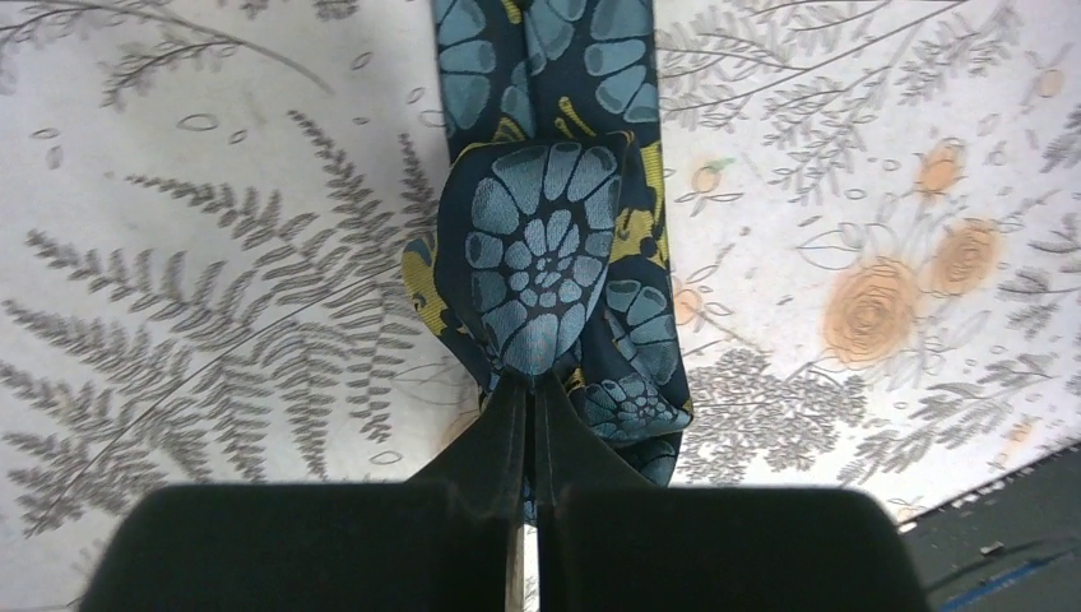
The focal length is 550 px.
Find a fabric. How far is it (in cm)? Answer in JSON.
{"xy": [538, 273], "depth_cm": 12.0}
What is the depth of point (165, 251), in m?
0.144
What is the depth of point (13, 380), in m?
0.145
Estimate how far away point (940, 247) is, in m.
0.201
